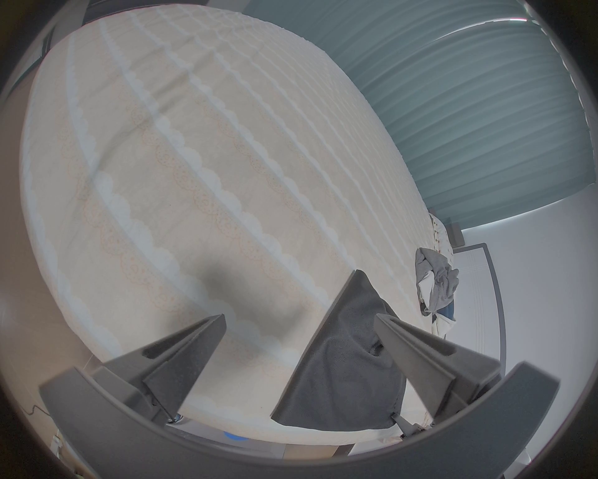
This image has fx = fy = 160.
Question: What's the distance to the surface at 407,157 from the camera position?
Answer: 1.178 m

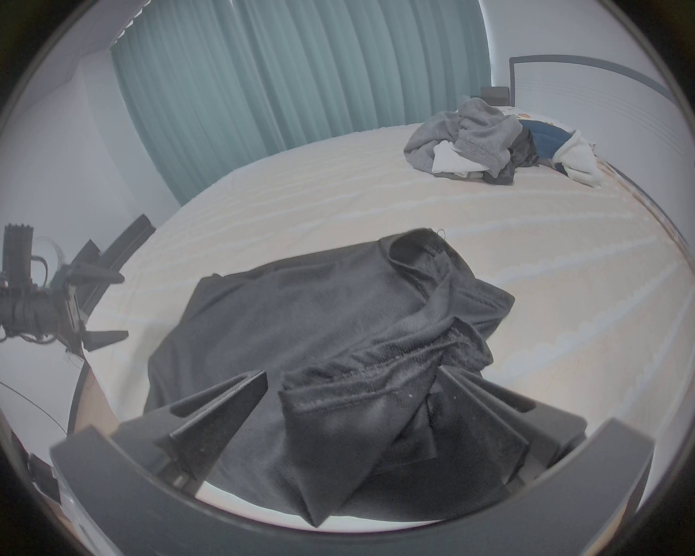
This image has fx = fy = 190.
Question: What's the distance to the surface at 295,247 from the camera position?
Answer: 0.240 m

